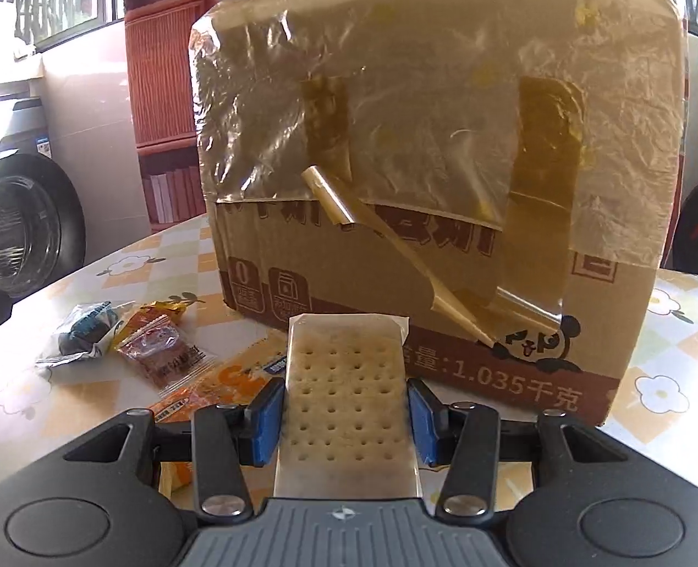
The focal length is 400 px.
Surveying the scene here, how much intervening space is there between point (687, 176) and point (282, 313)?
1.447 m

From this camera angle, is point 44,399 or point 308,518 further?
point 44,399

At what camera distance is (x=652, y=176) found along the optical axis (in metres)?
0.127

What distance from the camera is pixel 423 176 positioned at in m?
0.183

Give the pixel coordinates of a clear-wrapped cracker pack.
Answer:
(343, 398)

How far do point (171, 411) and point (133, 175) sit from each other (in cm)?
110.4

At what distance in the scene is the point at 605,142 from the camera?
0.133 metres

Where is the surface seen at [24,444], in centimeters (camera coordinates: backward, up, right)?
(-18.2, -10.0, -20.3)

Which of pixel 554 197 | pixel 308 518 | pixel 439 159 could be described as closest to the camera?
pixel 308 518

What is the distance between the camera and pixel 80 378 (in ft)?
0.807

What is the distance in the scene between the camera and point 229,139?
24.7 cm

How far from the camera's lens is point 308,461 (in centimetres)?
10.6

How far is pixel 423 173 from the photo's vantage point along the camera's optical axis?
0.598 ft

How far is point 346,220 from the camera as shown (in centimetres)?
15.4

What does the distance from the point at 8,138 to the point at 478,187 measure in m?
1.216

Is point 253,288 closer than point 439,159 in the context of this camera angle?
No

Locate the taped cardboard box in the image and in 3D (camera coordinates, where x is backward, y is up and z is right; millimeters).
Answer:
(456, 156), at (-171, 56, 48)

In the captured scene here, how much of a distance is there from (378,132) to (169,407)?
16.8 centimetres

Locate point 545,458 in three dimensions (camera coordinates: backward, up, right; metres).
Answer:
(-0.068, -0.034, 0.039)
